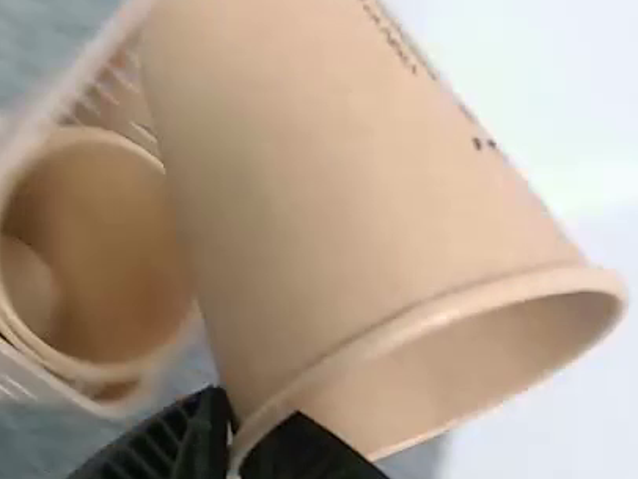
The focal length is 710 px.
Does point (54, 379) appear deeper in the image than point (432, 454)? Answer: No.
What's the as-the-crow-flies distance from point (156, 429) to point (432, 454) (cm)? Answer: 47.3
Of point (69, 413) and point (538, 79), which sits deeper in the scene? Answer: point (538, 79)
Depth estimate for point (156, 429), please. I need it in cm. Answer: 11.5
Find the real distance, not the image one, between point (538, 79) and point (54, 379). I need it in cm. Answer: 42.0
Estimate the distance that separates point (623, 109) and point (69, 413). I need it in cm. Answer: 41.5
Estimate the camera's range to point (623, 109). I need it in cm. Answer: 51.3
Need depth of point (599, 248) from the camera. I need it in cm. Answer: 57.9
